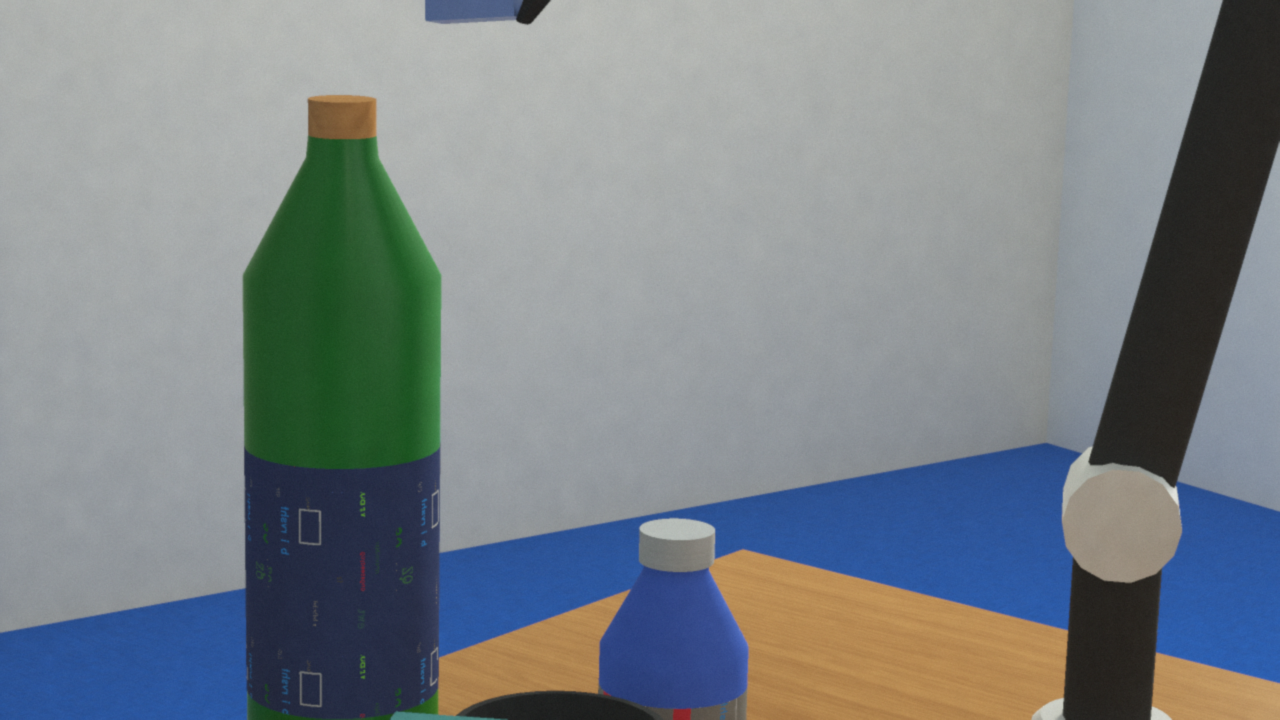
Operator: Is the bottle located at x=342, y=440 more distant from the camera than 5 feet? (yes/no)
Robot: no
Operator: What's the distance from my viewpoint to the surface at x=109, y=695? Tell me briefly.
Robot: Somewhere near 12.3 feet.
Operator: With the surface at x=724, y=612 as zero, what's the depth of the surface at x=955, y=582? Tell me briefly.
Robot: It's 11.4 feet farther away.
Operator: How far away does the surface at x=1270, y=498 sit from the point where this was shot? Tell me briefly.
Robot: Estimated at 16.3 feet.
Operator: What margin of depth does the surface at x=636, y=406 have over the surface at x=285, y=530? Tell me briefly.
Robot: Depth difference is 12.0 feet.
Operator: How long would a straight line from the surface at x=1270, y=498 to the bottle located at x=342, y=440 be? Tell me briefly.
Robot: Close to 13.7 feet.
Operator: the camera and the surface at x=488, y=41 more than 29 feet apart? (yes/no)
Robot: no
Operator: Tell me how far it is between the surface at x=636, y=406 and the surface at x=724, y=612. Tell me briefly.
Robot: 12.4 feet or so.
